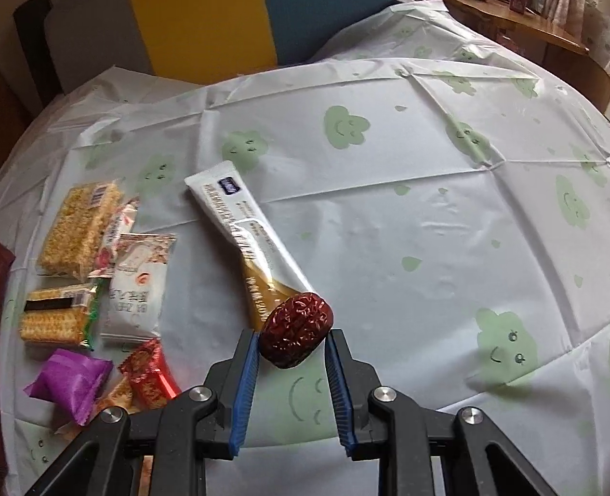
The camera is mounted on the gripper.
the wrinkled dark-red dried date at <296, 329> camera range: 10.8 cm
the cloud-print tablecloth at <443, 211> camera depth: 20.5 cm
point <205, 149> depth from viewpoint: 27.1 cm
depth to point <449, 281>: 17.5 cm
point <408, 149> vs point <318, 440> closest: point <318, 440>
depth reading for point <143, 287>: 18.4 cm
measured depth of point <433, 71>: 31.6 cm
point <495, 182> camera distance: 21.4 cm
